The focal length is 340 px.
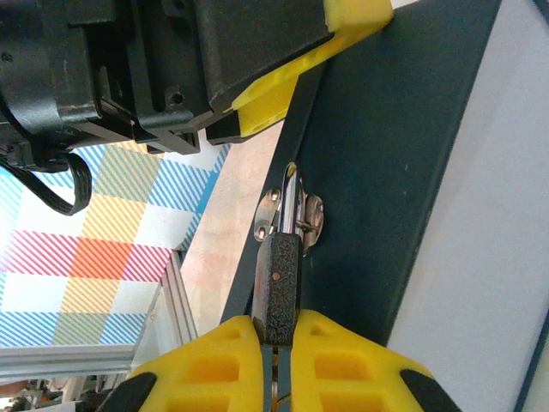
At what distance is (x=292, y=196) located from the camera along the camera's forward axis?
0.102 m

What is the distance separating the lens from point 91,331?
67.6 centimetres

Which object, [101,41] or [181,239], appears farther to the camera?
[181,239]

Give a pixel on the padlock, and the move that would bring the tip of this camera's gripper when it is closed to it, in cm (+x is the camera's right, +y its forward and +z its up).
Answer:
[279, 292], offset (0.1, -0.6, 1.3)

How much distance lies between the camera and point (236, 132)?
0.159 meters

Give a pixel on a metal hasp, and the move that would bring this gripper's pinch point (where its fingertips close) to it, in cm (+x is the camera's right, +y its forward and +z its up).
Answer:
(269,210), offset (-0.2, 3.1, 3.4)

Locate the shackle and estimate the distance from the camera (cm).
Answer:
[292, 199], 10.1 cm

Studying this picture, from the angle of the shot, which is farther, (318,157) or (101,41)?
(318,157)

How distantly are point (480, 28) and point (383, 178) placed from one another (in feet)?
0.148

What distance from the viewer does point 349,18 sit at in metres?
0.091

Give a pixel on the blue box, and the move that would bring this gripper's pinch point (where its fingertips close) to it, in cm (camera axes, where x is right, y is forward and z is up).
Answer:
(386, 171), offset (3.4, 1.0, 4.6)

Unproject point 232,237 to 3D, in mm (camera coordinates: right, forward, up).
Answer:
(-50, 452, -40)

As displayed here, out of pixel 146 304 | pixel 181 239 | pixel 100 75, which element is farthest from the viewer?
pixel 146 304

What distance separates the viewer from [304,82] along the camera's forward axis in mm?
143

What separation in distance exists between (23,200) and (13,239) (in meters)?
0.072

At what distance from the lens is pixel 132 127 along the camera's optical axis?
0.111m

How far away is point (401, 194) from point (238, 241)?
1.148 ft

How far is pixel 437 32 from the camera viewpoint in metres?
0.094

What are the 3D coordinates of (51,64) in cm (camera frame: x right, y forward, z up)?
(-5.5, 8.3, 3.6)

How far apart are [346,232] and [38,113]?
10.8cm

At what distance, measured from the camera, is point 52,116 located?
0.365ft
